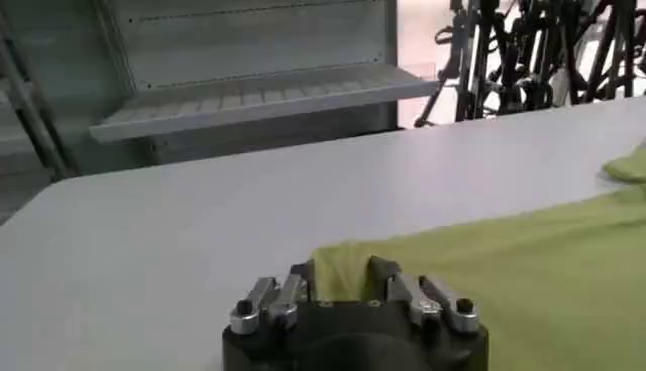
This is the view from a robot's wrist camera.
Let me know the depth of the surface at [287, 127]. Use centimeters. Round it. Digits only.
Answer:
125
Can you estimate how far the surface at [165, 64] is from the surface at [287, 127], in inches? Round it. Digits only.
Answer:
18
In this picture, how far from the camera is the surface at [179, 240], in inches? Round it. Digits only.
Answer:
11
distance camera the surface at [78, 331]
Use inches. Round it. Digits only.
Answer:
8
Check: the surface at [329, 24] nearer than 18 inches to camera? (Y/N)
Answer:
N
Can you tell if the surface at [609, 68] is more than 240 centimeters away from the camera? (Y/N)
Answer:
N
